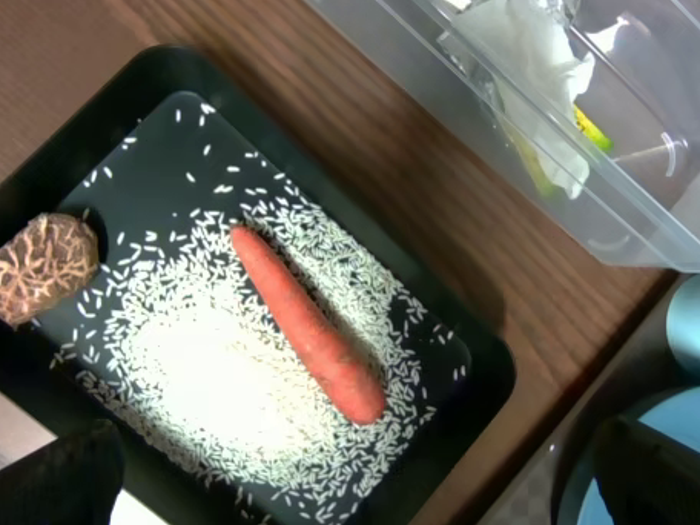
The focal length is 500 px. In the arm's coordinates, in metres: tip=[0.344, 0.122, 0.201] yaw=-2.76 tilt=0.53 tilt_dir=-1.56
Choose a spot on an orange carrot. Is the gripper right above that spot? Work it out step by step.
Orange carrot: at (333, 361)
Going straight down, the gripper lands at: (285, 339)
Offset right in the image ≈ 0.027 m
Offset up in the image ≈ -0.012 m
Image right, in the arm's axes = (cos(yaw), sin(yaw)) = (cos(-2.76), sin(-2.76)) = (-0.928, -0.372)
Image up, in the arm's axes = (-sin(yaw), cos(yaw)) = (0.372, -0.928)
Move = offset right · image right + offset up · image up = 0.027 · (-0.928, -0.372) + (-0.012) · (0.372, -0.928) = (-0.030, 0.001) m
Goal = tip + move = (0.344, 0.122) + (-0.030, 0.001) = (0.314, 0.123) m
Length of the move = √((-0.030)² + 0.001²) = 0.030 m
Lined up (within 0.02 m)? 0.030 ≥ 0.02, so no
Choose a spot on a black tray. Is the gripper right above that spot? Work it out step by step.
Black tray: at (6, 356)
Going straight down, the gripper lands at: (285, 339)
Offset right in the image ≈ -0.146 m
Offset up in the image ≈ -0.009 m
Image right, in the arm's axes = (cos(yaw), sin(yaw)) = (cos(-2.76), sin(-2.76)) = (-0.928, -0.372)
Image up, in the arm's axes = (-sin(yaw), cos(yaw)) = (0.372, -0.928)
Move = offset right · image right + offset up · image up = -0.146 · (-0.928, -0.372) + (-0.009) · (0.372, -0.928) = (0.132, 0.063) m
Goal = tip + move = (0.344, 0.122) + (0.132, 0.063) = (0.476, 0.185) m
Length of the move = √(0.132² + 0.063²) = 0.146 m
Lined up (within 0.02 m)? 0.146 ≥ 0.02, so no
